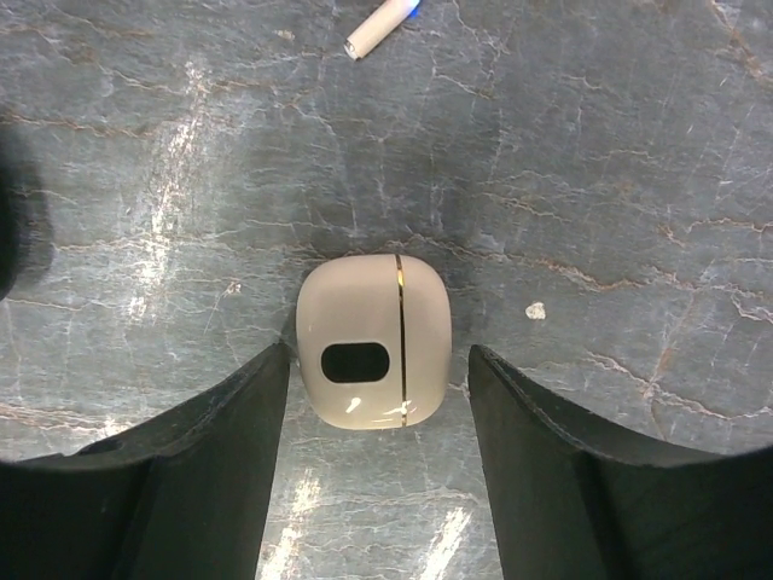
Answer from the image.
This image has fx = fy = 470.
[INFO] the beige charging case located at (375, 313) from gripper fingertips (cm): 2.5
